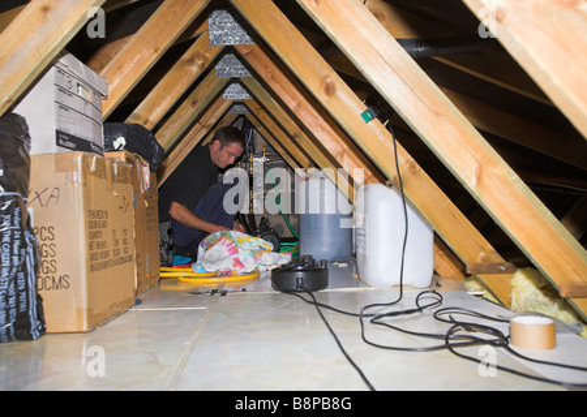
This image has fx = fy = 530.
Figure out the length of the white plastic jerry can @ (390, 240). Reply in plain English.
In the real world, the longest dimension of the white plastic jerry can @ (390, 240) is about 1.3 feet.

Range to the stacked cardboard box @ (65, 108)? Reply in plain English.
The range from the camera to the stacked cardboard box @ (65, 108) is 5.1 feet.

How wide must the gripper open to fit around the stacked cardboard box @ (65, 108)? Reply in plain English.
The width across the stacked cardboard box @ (65, 108) works out to 0.9 feet.

